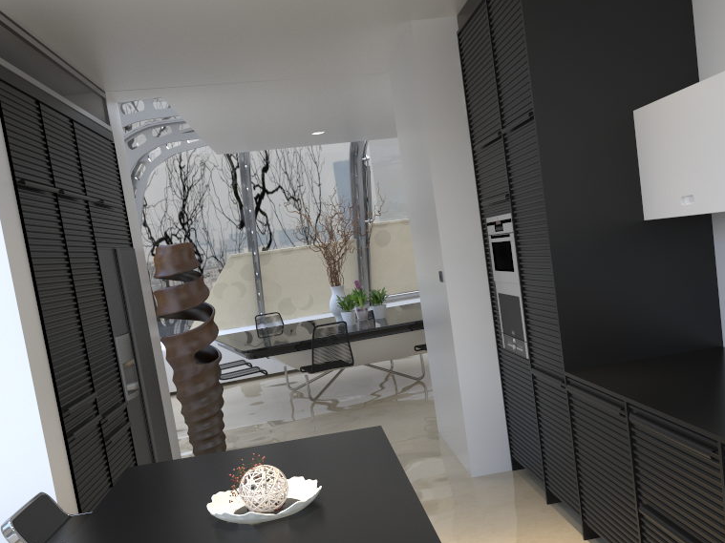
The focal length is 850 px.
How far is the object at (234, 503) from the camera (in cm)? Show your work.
Endpoints: (208, 511), (320, 490)
True size: about 33.5 cm
Size in the image = sqrt((320 - 208)^2 + (511 - 490)^2) = 114 px
Distance from the camera = focal length * true size / size in the image = 850 * 33.5 / 114 = 249.8 cm
